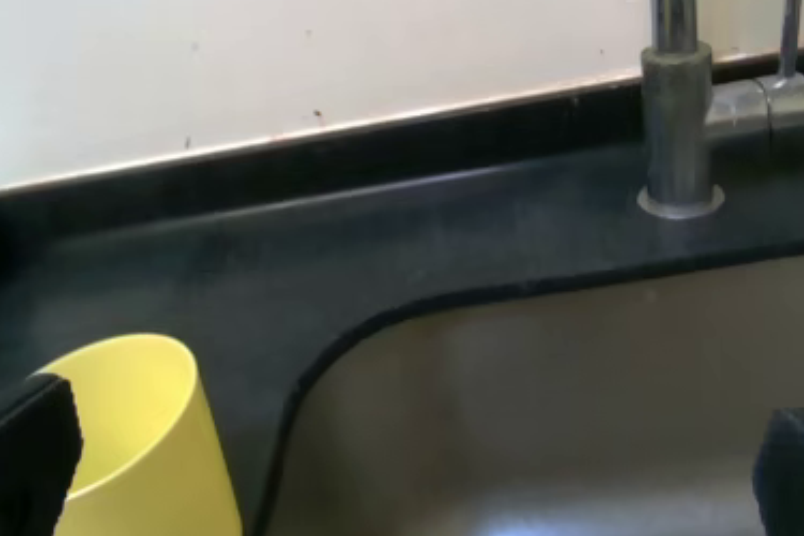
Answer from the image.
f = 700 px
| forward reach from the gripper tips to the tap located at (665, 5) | 29.9 cm |
